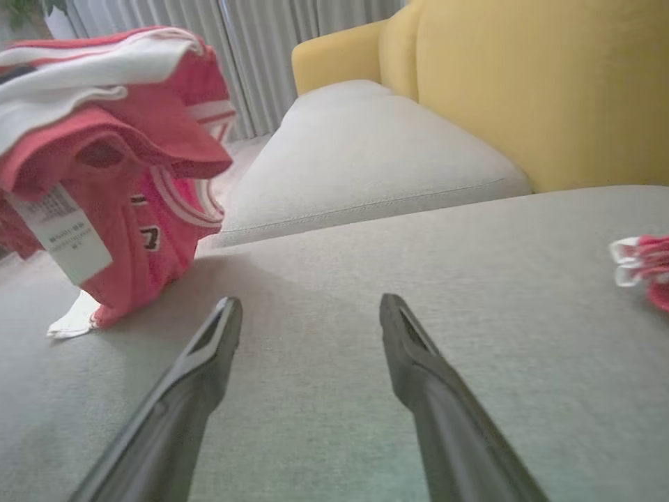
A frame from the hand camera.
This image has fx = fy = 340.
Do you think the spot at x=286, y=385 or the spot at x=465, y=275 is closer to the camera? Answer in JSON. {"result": "spot at x=286, y=385"}
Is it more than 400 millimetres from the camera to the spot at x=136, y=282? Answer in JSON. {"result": false}
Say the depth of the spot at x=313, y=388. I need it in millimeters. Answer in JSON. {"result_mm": 194}
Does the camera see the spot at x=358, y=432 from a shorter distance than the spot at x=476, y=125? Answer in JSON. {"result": true}
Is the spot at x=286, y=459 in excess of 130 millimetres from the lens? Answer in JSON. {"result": true}
